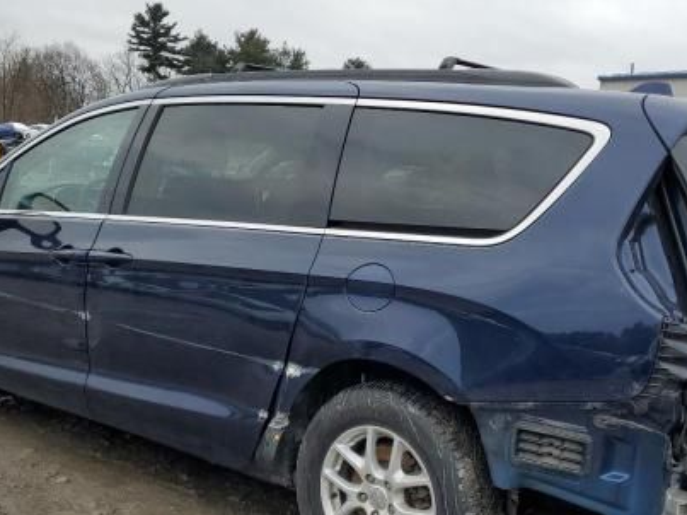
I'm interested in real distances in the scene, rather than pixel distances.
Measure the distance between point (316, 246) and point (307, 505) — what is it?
0.96 metres

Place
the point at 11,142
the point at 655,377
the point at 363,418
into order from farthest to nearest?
the point at 11,142
the point at 363,418
the point at 655,377

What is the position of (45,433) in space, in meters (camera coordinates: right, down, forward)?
(-1.57, 0.94, 4.68)

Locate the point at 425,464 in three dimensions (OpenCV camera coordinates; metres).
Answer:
(0.27, 0.69, 2.84)

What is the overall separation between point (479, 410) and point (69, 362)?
7.02 feet

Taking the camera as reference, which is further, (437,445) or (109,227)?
(109,227)

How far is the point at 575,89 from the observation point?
2993 mm

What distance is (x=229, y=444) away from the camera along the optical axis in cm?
341

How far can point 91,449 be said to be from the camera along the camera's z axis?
176 inches

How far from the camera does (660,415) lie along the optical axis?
8.04 ft

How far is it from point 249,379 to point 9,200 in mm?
2023

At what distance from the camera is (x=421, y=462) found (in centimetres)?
285

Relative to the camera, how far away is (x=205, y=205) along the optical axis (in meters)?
3.64

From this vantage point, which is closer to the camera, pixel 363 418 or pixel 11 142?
pixel 363 418

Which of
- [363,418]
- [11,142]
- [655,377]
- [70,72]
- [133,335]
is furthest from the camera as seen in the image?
[70,72]

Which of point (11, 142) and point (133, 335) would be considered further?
point (11, 142)

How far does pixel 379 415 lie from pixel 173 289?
3.60 ft

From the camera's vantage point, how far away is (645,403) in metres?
2.47

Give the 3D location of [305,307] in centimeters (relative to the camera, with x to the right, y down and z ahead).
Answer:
(-13, 18, 314)

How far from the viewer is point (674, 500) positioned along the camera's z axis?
2503 millimetres

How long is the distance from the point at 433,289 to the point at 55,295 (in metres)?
2.05

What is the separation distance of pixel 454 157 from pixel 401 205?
0.25 meters

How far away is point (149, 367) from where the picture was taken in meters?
3.68
